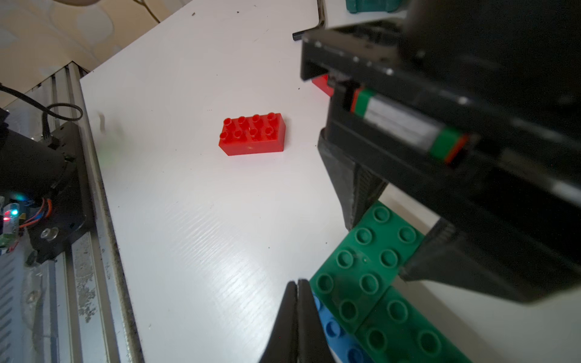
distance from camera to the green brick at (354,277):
0.12m.
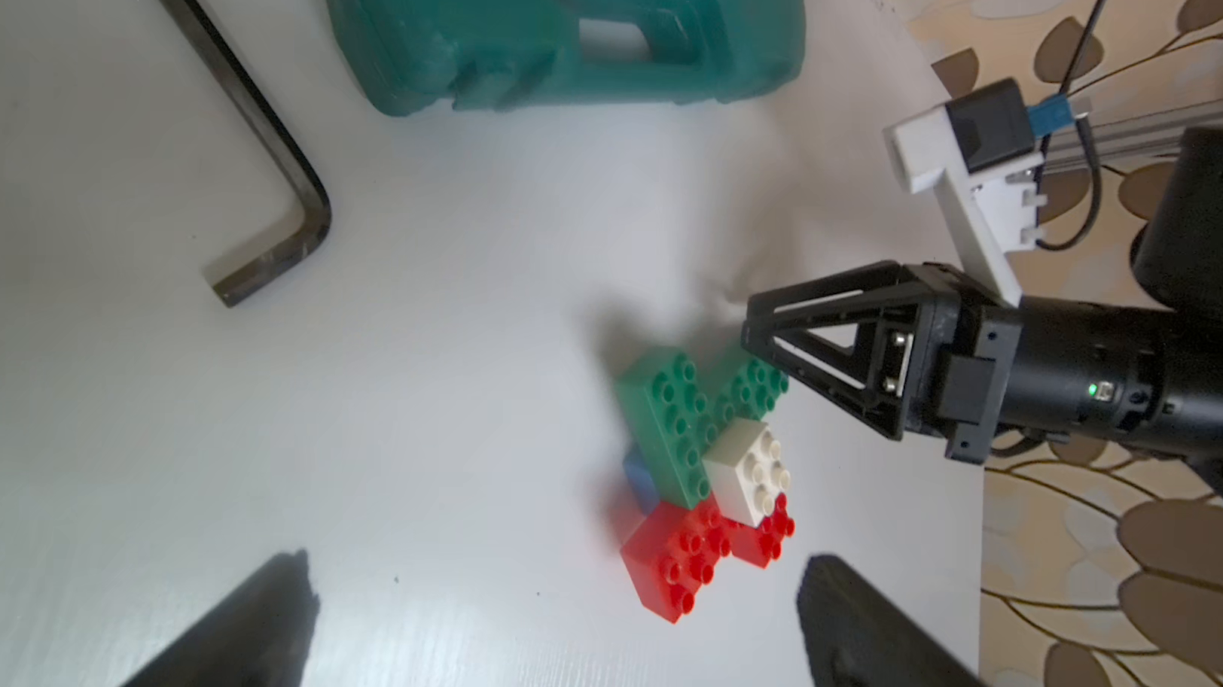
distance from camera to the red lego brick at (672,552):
0.23m.
